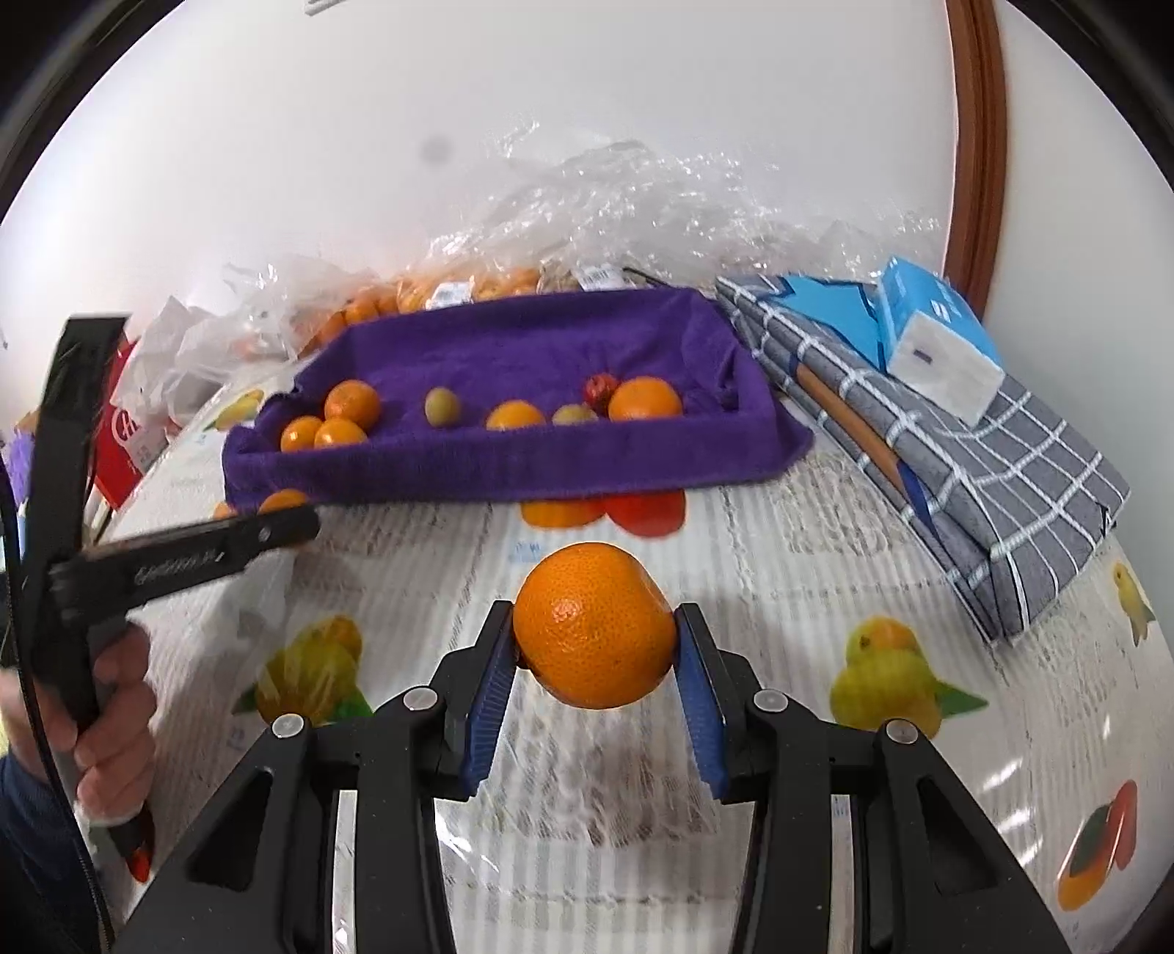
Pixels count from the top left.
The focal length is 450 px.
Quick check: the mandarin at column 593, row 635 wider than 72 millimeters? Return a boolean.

False

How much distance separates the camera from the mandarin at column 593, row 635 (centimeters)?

9.9 centimeters.

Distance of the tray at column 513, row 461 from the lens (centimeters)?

22.1 centimeters.

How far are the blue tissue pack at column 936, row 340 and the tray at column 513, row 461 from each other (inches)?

11.1 inches.

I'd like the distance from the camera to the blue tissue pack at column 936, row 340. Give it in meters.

0.224 meters.

